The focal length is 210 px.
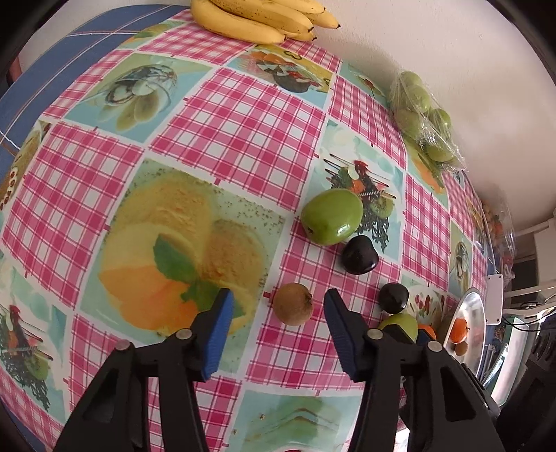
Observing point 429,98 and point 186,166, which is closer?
point 186,166

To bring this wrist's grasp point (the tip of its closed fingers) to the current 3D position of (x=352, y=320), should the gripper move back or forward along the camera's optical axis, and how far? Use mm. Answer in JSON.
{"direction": "back", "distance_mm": 46}

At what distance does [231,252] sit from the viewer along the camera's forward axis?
13.6 centimetres

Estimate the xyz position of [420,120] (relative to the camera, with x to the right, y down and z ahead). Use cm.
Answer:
(19.4, -16.1, 20.7)

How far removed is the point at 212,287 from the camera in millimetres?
127

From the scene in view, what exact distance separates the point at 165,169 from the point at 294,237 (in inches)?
4.14

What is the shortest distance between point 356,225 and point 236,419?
0.165 m

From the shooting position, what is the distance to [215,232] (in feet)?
0.441

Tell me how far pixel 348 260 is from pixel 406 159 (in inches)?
7.51

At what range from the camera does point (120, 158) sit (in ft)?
0.386

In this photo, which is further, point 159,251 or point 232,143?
point 232,143

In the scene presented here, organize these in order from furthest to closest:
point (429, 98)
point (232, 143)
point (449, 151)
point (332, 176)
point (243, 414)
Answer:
point (449, 151), point (429, 98), point (332, 176), point (232, 143), point (243, 414)

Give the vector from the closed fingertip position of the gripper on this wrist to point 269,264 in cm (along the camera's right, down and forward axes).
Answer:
(-0.5, -1.8, 1.3)

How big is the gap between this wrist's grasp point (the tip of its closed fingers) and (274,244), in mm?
35

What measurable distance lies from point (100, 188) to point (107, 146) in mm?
37

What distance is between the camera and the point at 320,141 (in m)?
0.184

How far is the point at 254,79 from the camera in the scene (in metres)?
0.174

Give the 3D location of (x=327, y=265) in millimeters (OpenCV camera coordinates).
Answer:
(38, 20, 159)

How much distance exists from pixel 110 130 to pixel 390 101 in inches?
14.29

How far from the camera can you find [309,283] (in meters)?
0.150

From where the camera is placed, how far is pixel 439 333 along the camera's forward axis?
19.0 cm

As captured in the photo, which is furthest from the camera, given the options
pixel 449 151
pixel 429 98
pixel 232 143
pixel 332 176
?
pixel 449 151

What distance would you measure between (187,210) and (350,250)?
4.61 inches

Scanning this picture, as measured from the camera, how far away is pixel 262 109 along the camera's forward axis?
0.168 meters

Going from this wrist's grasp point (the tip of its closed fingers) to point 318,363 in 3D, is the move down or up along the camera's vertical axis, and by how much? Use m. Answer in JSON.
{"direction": "down", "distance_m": 0.059}

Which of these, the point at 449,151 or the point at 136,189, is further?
the point at 449,151

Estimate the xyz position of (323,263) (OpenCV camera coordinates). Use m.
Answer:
(0.035, 0.018, 0.158)
